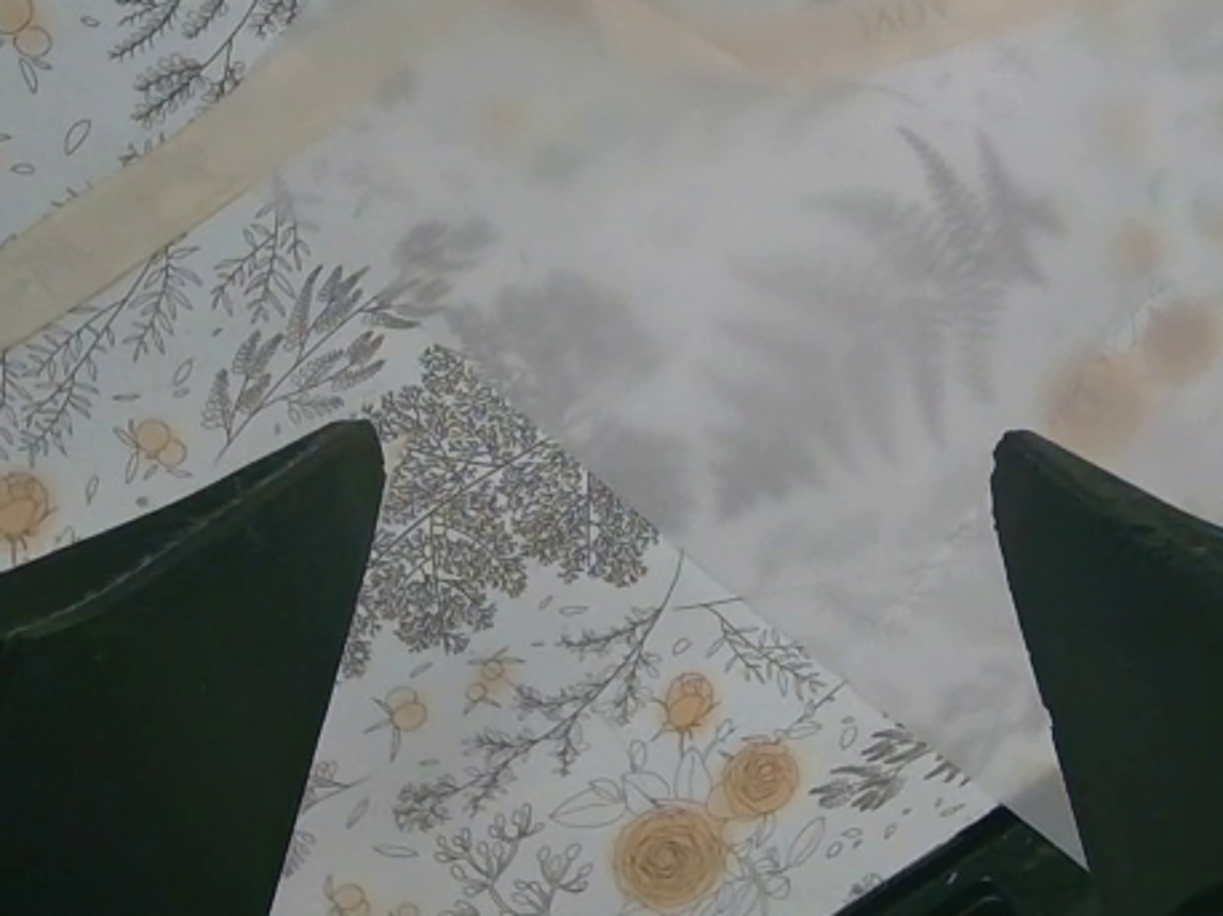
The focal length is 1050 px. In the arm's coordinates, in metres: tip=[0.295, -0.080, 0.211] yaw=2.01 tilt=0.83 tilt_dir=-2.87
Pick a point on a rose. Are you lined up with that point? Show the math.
Rose: at (668, 853)
Spot straight below the gripper: (581, 340)
Offset right in the image ≈ 0.031 m
Offset up in the image ≈ -0.179 m
Image right, in the arm's axes = (cos(yaw), sin(yaw)) = (cos(2.01), sin(2.01)) = (-0.425, 0.905)
Image up, in the arm's axes = (-sin(yaw), cos(yaw)) = (-0.905, -0.425)
Move = offset right × image right + offset up × image up = 0.031 × (-0.425, 0.905) + (-0.179) × (-0.905, -0.425) = (0.149, 0.104) m
Target = tip + move = (0.295, -0.080) + (0.149, 0.104) = (0.444, 0.024) m
Distance to move = √(0.149² + 0.104²) = 0.182 m
Lined up (within 0.02 m)? 0.182 ≥ 0.02, so no
